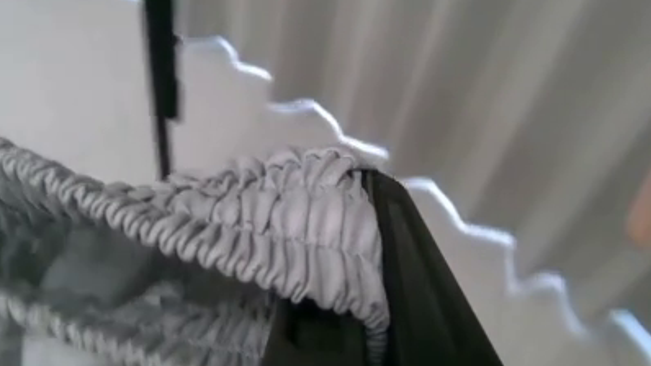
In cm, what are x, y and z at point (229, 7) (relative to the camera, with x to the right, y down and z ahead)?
(-28.3, -51.9, 156.9)

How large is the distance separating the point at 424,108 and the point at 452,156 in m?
0.144

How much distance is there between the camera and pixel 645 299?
1.129 metres

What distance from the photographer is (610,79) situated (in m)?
0.977

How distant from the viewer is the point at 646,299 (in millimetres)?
1129

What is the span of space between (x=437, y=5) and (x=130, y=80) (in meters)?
0.903

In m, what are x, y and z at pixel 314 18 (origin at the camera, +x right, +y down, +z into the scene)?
(-0.028, -0.421, 1.366)

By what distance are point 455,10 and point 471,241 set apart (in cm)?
56.7

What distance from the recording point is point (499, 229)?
4.336 feet

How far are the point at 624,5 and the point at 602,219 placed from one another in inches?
16.76

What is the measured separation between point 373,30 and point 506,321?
73.9cm

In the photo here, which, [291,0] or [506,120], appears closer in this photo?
[506,120]

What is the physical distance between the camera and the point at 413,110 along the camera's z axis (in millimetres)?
1265

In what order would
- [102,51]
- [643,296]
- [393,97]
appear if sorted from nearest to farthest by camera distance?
[643,296]
[393,97]
[102,51]

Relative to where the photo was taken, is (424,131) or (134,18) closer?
(424,131)

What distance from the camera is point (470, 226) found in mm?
1346

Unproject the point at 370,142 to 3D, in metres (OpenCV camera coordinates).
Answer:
(0.123, -0.110, 1.466)

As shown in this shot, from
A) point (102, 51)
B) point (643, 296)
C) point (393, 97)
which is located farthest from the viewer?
point (102, 51)

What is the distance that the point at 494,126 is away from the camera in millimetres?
1175

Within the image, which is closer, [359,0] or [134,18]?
[359,0]

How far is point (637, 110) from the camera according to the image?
37.40 inches

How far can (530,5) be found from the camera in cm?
100.5

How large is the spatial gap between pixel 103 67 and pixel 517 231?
1235mm
